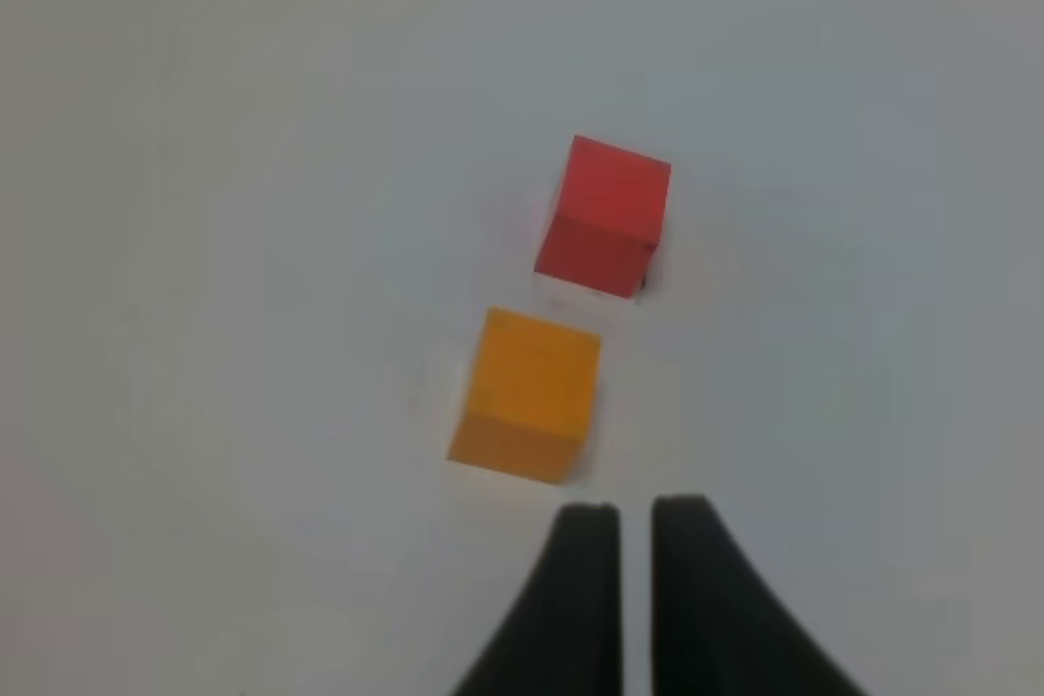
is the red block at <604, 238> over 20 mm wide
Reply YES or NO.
YES
